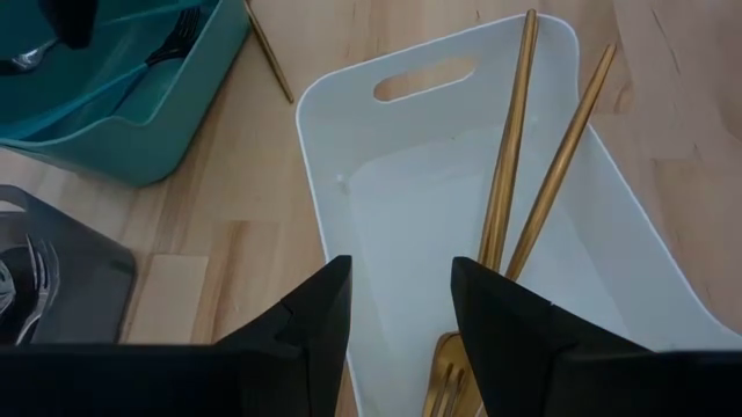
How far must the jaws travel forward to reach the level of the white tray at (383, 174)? approx. 0.147 m
